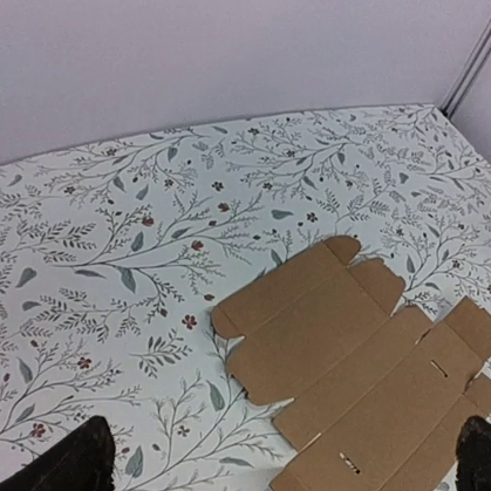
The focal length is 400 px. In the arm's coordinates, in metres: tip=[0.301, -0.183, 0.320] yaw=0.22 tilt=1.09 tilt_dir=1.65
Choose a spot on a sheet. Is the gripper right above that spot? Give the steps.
Sheet: pixel (73, 268)
Spot straight below the gripper: (202, 481)
Gap right in the image ≈ -0.181 m
Gap up in the image ≈ 0.219 m
Image right, in the arm's axes = (cos(yaw), sin(yaw)) = (cos(0.22), sin(0.22)) = (0.976, 0.218)
Image up, in the arm's axes = (-sin(yaw), cos(yaw)) = (-0.218, 0.976)
Move = gap right · image right + gap up · image up = -0.181 · (0.976, 0.218) + 0.219 · (-0.218, 0.976) = (-0.224, 0.174) m
Goal = tip + move = (0.301, -0.183) + (-0.224, 0.174) = (0.077, -0.009) m
Length of the move = √((-0.224)² + 0.174²) = 0.284 m
Lined up (within 0.02 m)? 0.284 ≥ 0.02, so no
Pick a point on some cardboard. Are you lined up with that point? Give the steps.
Cardboard: pixel (386, 386)
Spot straight below the gripper: (202, 481)
Gap right in the image ≈ 0.207 m
Gap up in the image ≈ 0.115 m
Image right, in the arm's axes = (cos(yaw), sin(yaw)) = (cos(0.22), sin(0.22)) = (0.976, 0.218)
Image up, in the arm's axes = (-sin(yaw), cos(yaw)) = (-0.218, 0.976)
Move = gap right · image right + gap up · image up = 0.207 · (0.976, 0.218) + 0.115 · (-0.218, 0.976) = (0.177, 0.157) m
Goal = tip + move = (0.301, -0.183) + (0.177, 0.157) = (0.478, -0.026) m
Length of the move = √(0.177² + 0.157²) = 0.237 m
Lined up (within 0.02 m)? 0.237 ≥ 0.02, so no
